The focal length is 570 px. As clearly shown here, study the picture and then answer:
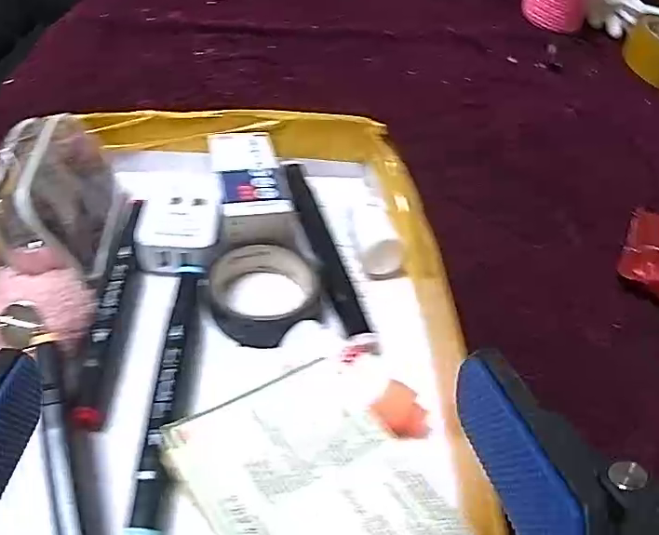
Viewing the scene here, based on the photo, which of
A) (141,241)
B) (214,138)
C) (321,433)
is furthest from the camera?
(214,138)

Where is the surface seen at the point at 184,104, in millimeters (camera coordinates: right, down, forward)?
(-113, -128, 427)

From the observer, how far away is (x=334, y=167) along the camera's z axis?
370mm

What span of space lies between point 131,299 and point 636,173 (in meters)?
0.40

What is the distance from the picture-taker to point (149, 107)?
16.47 inches

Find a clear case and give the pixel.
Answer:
(57, 190)

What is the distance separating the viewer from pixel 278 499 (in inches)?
7.23

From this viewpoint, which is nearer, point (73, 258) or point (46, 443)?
point (46, 443)

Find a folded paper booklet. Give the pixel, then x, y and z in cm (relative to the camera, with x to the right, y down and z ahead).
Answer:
(328, 510), at (0.2, 8.2, 18.2)

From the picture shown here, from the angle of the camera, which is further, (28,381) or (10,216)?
(10,216)

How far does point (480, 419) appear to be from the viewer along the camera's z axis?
105mm

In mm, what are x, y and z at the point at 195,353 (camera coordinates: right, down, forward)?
(-62, 41, 263)

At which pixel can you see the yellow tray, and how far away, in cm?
[429, 296], 28.3 cm

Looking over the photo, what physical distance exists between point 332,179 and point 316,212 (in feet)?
0.15

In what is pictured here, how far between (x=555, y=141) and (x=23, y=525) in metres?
0.45

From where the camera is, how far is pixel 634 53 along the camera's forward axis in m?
0.57

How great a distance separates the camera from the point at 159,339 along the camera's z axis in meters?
0.27

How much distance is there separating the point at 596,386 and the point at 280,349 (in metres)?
0.17

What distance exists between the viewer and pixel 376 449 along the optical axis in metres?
0.20

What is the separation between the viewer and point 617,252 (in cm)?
35.7

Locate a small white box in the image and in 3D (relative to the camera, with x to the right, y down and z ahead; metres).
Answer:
[179, 226], at (-0.078, -0.021, 0.292)
